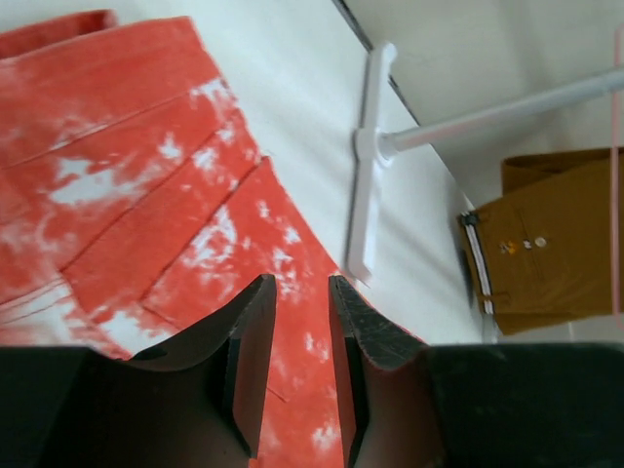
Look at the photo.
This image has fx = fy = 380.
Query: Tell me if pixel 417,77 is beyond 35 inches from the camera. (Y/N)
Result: N.
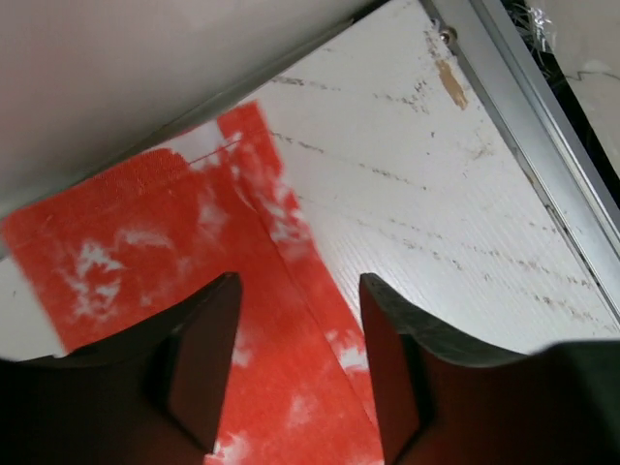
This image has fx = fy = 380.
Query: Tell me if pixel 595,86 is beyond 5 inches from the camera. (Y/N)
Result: Y.
